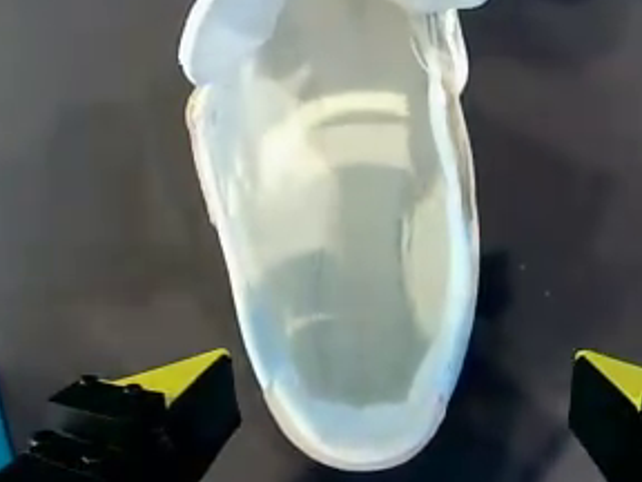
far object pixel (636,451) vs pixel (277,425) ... pixel (277,425)
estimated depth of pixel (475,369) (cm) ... 24
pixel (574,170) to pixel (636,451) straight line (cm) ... 20
